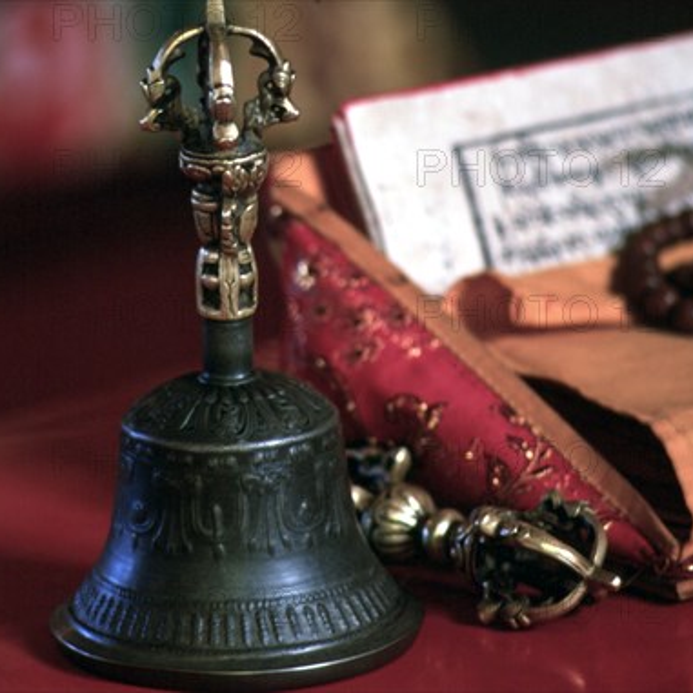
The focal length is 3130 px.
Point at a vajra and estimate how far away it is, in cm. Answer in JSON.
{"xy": [486, 542], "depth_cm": 80.4}
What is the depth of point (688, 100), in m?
1.014
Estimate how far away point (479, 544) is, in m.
0.806
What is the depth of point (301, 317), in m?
0.886
